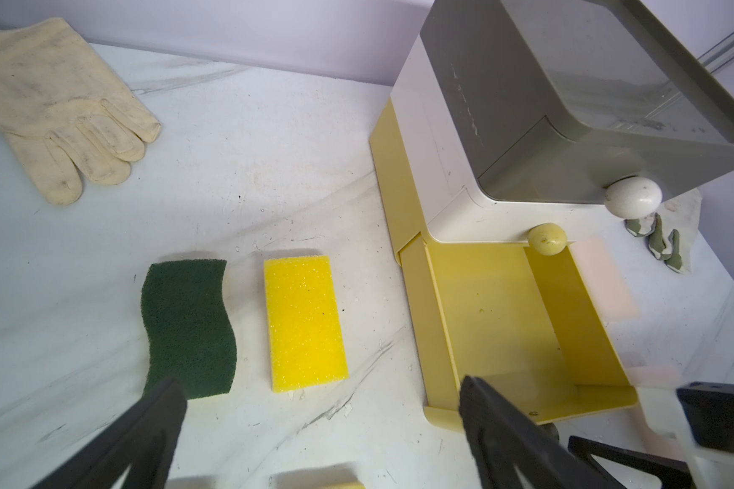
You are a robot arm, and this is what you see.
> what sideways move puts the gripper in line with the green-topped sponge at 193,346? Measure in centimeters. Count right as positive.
-11.1
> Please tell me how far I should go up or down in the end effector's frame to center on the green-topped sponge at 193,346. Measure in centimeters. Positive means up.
-10.1
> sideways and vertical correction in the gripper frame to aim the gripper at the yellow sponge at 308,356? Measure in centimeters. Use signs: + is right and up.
-1.6, -12.4
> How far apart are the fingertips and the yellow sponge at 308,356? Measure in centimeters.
17.4
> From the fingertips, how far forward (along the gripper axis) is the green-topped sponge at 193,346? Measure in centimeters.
11.1
